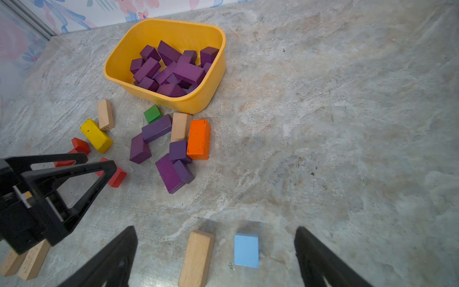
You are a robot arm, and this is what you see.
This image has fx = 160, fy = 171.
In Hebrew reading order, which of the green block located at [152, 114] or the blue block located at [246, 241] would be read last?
The green block.
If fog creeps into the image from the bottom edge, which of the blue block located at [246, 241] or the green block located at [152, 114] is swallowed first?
The blue block.
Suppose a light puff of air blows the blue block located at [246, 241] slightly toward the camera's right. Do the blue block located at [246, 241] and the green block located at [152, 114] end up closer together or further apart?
Further apart.
